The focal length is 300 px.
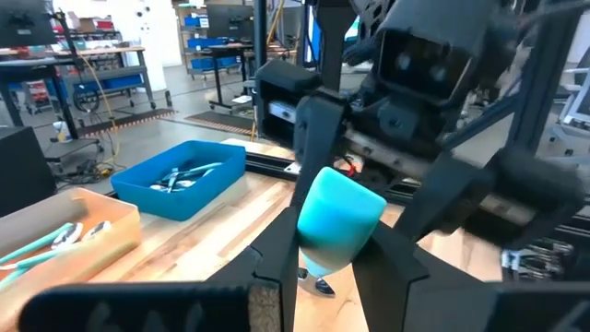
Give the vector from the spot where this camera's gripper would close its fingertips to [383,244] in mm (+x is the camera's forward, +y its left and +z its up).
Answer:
(-33, -12, 0)

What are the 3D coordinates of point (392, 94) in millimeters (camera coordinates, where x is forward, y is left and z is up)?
(172, -55, 43)

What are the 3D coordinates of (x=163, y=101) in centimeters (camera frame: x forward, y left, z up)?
(522.8, 235.2, 118.1)

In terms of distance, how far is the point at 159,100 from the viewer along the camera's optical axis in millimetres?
5248

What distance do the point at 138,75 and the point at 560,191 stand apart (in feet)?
19.037

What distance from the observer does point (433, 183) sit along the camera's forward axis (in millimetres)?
150

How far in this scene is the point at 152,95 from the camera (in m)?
5.305

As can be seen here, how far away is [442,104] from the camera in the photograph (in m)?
0.159

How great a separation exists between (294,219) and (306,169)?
0.073 m

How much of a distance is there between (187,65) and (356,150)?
6.248 meters

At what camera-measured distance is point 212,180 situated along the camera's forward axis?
626 mm

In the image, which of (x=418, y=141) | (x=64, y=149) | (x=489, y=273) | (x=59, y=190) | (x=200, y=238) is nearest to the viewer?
(x=418, y=141)

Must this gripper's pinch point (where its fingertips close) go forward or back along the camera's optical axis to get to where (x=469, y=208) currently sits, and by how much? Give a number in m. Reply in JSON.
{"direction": "forward", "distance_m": 0.044}

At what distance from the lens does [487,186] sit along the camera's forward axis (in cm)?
14.2

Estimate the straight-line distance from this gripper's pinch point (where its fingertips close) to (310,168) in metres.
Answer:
0.058

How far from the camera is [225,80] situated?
5.538m

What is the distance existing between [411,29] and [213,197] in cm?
57.4

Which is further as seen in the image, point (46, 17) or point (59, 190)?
point (46, 17)

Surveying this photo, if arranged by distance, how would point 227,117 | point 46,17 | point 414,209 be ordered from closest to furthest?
point 414,209 < point 46,17 < point 227,117

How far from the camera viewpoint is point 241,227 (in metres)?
0.552

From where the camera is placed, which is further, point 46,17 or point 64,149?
point 64,149

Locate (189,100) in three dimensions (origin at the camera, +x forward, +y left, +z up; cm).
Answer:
(547.2, 198.4, 126.8)

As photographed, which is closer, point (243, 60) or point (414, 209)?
point (414, 209)

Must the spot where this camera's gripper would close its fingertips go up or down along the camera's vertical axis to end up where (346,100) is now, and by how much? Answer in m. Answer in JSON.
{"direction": "up", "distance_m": 0.059}

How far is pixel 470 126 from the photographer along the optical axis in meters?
0.489

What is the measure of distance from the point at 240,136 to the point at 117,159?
1.387m

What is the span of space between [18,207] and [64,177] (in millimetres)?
628
